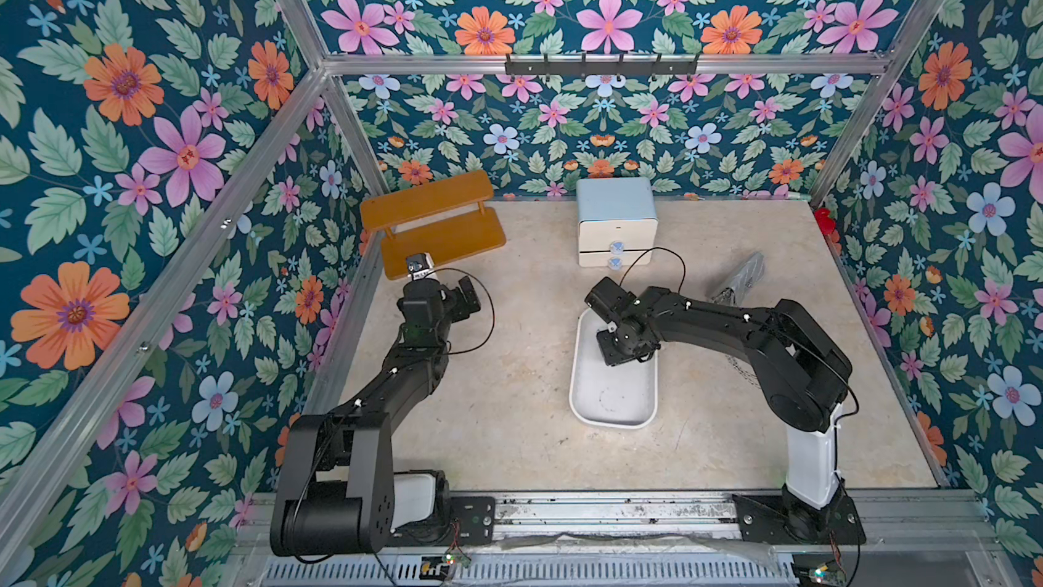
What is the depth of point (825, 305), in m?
1.018
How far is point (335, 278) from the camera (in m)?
1.052
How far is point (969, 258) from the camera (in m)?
0.794
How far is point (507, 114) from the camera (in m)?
1.066
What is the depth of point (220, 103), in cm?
71.7
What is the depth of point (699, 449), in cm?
83.1
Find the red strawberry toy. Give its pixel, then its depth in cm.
(826, 224), 119.2 cm
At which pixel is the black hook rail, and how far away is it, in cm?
(659, 66), 93.6 cm
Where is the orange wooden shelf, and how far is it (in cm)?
(482, 230), 116.1 cm
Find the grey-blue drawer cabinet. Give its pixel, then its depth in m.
(616, 220), 0.964 m
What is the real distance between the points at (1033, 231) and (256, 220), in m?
1.261
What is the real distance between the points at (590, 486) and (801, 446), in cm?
37.5
